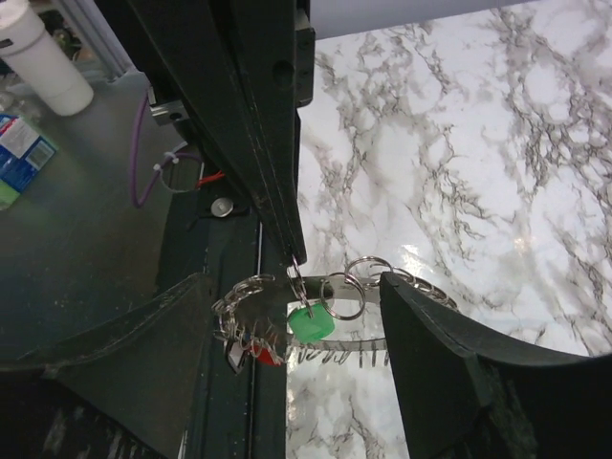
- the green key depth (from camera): 7 inches
